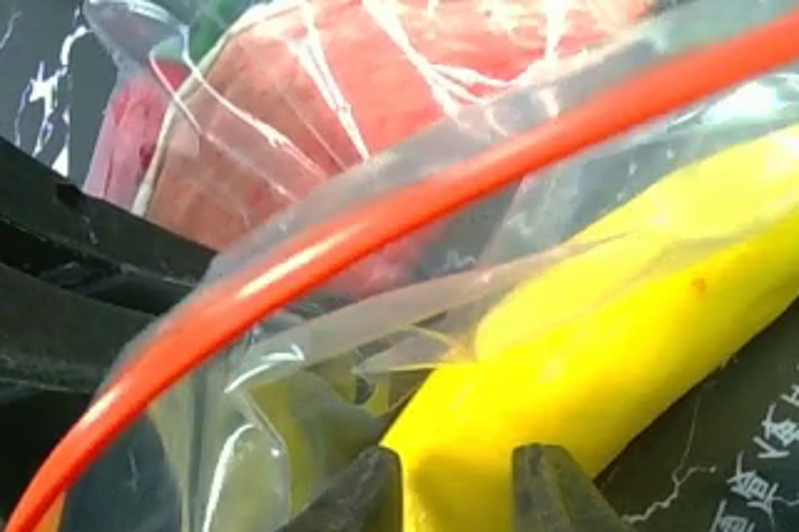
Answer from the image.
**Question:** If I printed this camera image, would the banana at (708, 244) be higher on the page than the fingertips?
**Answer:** Yes.

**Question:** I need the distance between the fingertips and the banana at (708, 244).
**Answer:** 2.0 in.

